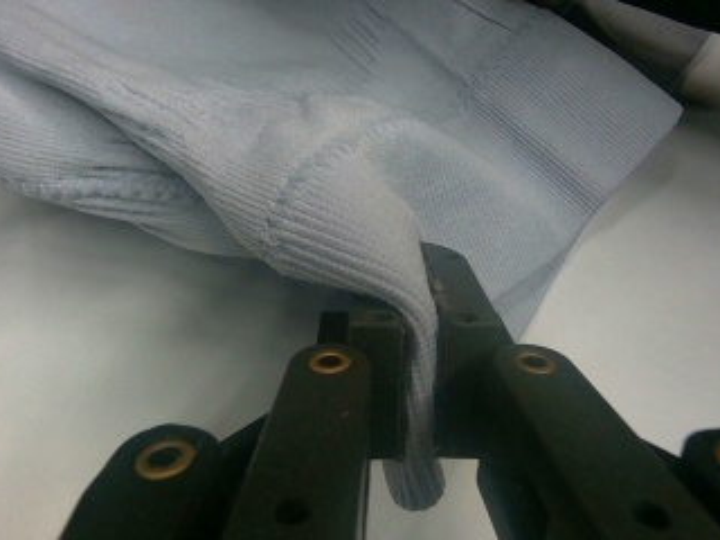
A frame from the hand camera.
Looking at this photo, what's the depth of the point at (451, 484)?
Around 11.6 centimeters
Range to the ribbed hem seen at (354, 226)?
Around 9.0 centimeters
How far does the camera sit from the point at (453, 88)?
Around 17.5 centimeters
